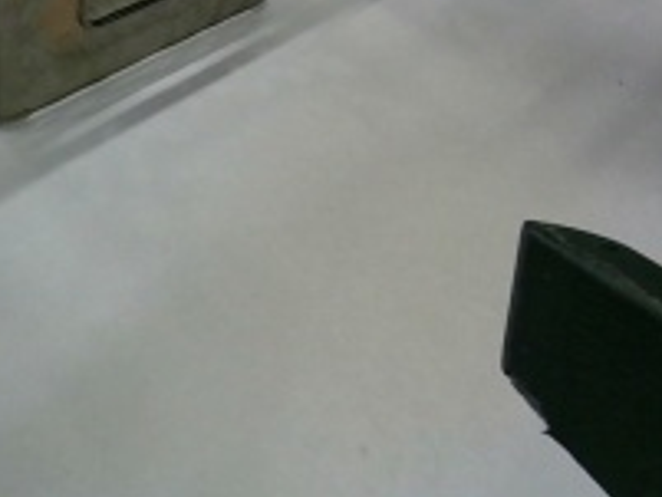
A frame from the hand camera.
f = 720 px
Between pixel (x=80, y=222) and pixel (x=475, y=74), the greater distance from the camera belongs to pixel (x=475, y=74).
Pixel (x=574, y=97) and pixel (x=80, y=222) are 9 inches apart.
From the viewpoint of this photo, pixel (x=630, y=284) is 3 inches away.
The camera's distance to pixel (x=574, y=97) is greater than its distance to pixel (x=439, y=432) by 5 inches.
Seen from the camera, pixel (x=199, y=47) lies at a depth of 11 inches.
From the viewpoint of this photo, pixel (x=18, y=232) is 8 inches away.
